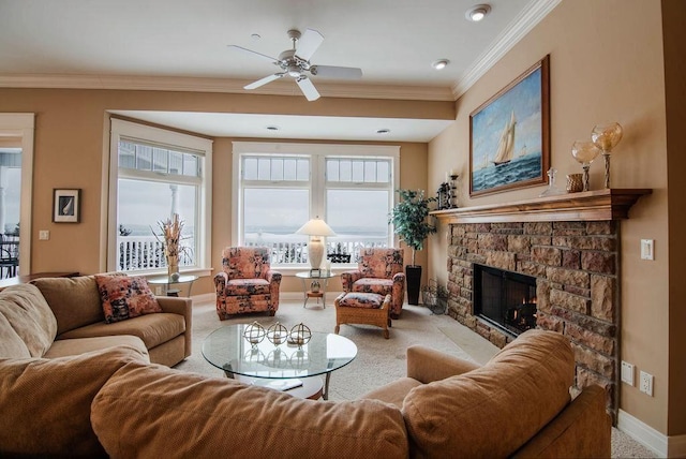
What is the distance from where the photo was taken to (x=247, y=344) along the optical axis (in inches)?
90.2

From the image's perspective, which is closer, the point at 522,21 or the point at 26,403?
the point at 26,403

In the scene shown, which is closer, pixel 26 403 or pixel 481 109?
pixel 26 403

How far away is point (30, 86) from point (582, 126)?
234 inches

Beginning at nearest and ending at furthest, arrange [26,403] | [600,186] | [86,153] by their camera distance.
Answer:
[26,403]
[600,186]
[86,153]

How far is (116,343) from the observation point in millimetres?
2174

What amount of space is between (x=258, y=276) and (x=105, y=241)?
6.49 ft

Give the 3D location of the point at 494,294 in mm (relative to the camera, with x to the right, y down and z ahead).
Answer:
(1667, 713, 3490)

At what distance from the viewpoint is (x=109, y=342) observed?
2180mm

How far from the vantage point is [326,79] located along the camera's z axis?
13.3ft

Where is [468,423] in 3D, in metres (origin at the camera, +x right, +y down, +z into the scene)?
(0.26, 0.40, 0.66)

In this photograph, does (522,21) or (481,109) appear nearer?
(522,21)

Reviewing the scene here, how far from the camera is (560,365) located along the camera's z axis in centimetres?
94

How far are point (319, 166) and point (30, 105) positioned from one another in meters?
3.82

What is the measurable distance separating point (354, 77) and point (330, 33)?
54 cm

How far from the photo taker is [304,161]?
5.43m

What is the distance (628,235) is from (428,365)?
146 centimetres

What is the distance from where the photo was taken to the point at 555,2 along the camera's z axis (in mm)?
2518

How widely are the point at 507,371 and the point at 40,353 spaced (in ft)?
8.21

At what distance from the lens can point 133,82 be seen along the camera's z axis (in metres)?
3.98

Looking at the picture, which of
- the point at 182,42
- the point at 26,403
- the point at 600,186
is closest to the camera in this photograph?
the point at 26,403

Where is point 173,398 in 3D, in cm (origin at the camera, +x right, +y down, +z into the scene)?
(-37, 37, 70)

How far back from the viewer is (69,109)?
3994 millimetres
